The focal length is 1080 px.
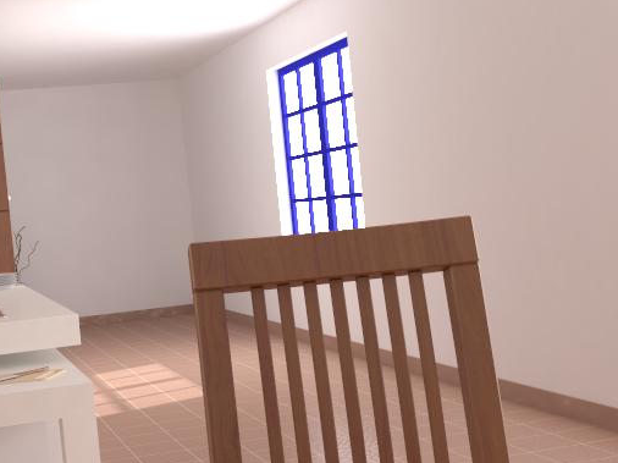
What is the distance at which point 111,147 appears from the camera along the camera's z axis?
1120 cm

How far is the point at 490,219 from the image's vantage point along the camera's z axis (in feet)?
18.2

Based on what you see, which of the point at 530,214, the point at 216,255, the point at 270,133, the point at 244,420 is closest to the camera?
the point at 216,255

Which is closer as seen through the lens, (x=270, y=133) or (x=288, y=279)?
(x=288, y=279)

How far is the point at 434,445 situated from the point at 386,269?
0.67 ft

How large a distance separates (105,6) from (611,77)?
3.74m

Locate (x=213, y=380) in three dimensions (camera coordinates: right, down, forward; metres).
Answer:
(-0.11, 0.17, 1.21)

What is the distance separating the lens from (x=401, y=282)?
6622 millimetres

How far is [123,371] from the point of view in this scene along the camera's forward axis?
758cm

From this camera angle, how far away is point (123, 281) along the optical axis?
36.9 ft

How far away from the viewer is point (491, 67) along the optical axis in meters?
5.38

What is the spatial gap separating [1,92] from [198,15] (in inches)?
150

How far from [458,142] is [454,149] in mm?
57

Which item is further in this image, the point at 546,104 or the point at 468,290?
the point at 546,104

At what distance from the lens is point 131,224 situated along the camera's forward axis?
11.3 metres

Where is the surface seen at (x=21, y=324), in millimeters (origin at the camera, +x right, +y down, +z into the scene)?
(-916, 297, 3386)

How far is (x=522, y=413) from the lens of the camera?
5202mm

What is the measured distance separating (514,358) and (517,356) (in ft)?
0.09

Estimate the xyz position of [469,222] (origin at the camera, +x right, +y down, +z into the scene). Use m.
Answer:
(0.18, -0.01, 1.28)

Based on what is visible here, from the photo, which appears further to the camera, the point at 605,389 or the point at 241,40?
the point at 241,40

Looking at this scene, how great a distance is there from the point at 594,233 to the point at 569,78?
0.67 meters

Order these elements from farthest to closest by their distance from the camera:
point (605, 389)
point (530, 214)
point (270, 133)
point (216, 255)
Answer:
point (270, 133) → point (530, 214) → point (605, 389) → point (216, 255)

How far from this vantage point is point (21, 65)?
30.3ft
